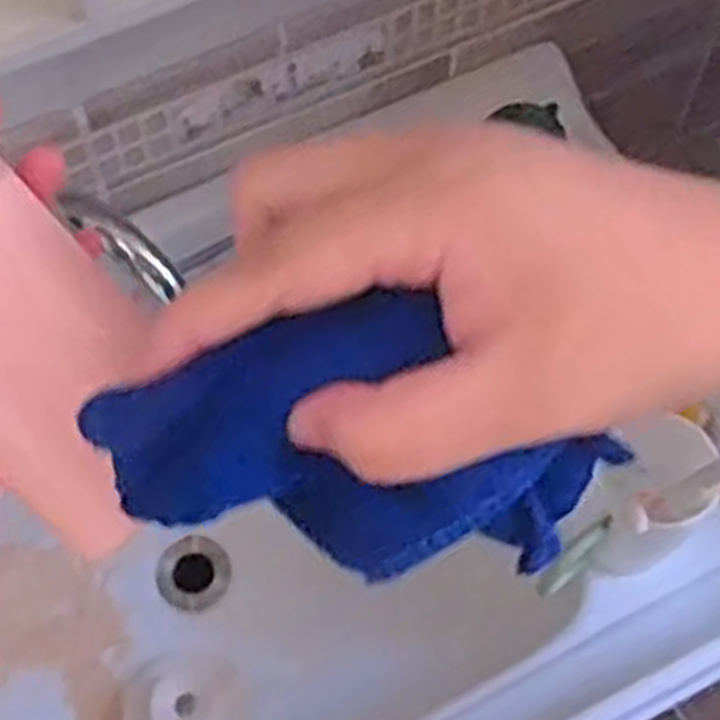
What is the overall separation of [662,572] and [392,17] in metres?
0.437

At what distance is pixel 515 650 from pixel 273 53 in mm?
461

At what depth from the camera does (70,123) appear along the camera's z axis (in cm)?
75.9

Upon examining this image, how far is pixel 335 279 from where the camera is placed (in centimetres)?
26.7

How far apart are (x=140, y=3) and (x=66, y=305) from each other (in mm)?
321

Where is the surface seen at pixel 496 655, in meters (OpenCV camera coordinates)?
(0.097, 0.213, 0.830)

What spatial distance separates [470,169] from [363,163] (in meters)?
0.032

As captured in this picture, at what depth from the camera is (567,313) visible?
262 millimetres

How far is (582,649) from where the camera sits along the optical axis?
2.620 ft

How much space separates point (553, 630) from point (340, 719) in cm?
17.1

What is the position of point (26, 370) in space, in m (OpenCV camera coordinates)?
(-0.093, 0.003, 0.313)

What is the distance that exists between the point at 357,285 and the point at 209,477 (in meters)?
0.062

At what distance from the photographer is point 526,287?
10.21 inches

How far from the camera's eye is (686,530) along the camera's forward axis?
2.589 ft

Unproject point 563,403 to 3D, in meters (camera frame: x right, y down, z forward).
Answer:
(0.046, 0.010, 0.262)

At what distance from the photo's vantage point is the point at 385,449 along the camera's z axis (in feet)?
0.866

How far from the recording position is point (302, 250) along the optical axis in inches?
10.49

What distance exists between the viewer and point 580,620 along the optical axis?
0.810 meters
